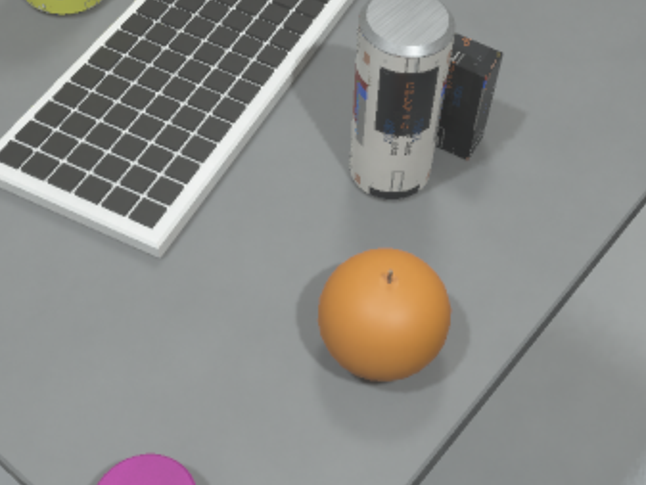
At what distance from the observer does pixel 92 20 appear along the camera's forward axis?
2.223 feet

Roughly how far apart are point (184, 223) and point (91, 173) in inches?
2.58

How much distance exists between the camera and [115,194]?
56.8cm

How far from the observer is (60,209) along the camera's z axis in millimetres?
573

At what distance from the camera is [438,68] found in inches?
19.55

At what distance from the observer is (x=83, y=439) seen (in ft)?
1.63

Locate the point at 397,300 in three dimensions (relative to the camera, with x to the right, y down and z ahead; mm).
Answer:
(39, 30, 471)

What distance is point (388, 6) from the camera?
0.50 metres

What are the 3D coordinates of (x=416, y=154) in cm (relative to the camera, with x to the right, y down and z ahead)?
(5.7, -5.4, 55.2)

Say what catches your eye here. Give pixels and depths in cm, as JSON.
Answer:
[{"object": "can", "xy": [399, 91], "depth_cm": 50.3}, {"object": "keyboard", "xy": [179, 81], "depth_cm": 62.2}]

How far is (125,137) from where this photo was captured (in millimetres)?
594

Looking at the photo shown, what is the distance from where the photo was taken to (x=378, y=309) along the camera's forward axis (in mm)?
469
